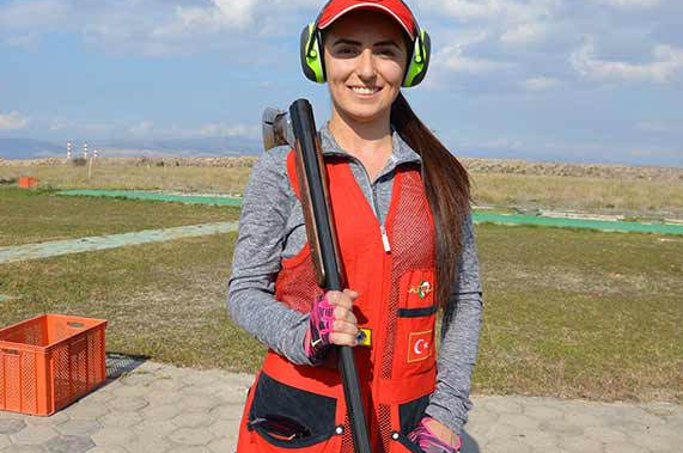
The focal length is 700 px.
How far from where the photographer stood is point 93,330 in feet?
16.8

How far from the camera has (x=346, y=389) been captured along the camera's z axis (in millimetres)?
1523

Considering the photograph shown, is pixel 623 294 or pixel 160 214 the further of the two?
pixel 160 214

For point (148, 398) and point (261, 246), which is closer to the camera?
point (261, 246)

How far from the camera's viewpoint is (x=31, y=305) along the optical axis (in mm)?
8014

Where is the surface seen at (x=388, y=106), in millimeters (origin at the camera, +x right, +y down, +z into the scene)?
(118, -305, 1788)

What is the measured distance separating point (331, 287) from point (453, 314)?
1.64ft

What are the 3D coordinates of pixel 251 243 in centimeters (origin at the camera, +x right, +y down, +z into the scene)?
(-21, 4, 166)

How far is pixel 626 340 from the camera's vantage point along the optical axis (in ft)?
25.1

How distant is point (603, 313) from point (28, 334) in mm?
6866

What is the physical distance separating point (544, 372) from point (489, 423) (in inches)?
60.6

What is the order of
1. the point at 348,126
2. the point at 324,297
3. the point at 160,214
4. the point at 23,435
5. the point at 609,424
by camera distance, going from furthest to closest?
1. the point at 160,214
2. the point at 609,424
3. the point at 23,435
4. the point at 348,126
5. the point at 324,297

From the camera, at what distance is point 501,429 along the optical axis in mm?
4881

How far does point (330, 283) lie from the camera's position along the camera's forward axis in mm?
1541

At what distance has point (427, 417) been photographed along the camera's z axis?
1777 mm

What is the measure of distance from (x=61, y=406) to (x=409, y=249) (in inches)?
153

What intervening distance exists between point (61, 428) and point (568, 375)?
419 centimetres

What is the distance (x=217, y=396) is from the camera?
5241mm

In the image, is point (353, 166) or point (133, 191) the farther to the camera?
point (133, 191)

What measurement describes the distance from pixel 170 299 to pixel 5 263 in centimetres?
359

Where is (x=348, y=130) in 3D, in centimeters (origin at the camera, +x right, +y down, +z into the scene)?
(2, -25, 181)

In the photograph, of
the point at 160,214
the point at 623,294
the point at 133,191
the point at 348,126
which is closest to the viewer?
the point at 348,126

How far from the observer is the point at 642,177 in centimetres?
7204
